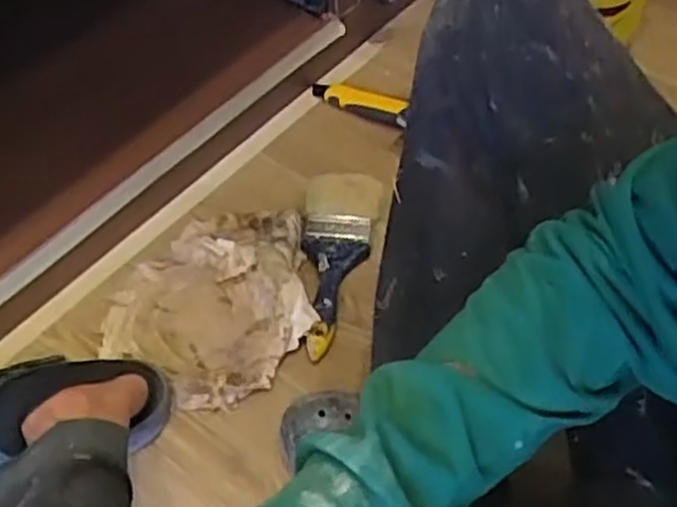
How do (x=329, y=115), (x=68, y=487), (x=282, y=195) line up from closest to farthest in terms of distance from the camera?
(x=68, y=487) → (x=282, y=195) → (x=329, y=115)

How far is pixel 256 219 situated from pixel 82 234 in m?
0.186

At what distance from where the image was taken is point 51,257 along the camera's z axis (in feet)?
2.485

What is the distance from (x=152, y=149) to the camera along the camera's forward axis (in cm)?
82.2

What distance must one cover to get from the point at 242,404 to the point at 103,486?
20.3 cm

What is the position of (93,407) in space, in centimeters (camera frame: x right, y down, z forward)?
(-19.2, 12.1, 60.2)

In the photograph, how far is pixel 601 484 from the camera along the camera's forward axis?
46.5 centimetres

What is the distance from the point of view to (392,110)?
0.913 metres

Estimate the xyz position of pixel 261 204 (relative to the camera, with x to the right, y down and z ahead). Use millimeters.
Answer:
(-88, -56, 874)

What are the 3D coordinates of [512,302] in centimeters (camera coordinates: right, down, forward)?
(8.0, 2.2, 35.2)

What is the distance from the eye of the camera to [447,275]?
1.731ft

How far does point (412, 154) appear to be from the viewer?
56.9cm

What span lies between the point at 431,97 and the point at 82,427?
359 millimetres

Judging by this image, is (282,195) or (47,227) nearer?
(47,227)

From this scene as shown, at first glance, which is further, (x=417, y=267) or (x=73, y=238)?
(x=73, y=238)

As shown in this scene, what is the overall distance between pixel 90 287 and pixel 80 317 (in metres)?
0.033

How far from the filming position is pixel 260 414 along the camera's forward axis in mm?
707

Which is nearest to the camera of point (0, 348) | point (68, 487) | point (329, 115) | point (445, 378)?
point (445, 378)

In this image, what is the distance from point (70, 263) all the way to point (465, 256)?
0.440 meters

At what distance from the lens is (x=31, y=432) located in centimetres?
59.0

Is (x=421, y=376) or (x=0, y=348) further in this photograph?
(x=0, y=348)

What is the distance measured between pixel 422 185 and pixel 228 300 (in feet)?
0.936

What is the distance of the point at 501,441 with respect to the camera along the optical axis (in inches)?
13.75
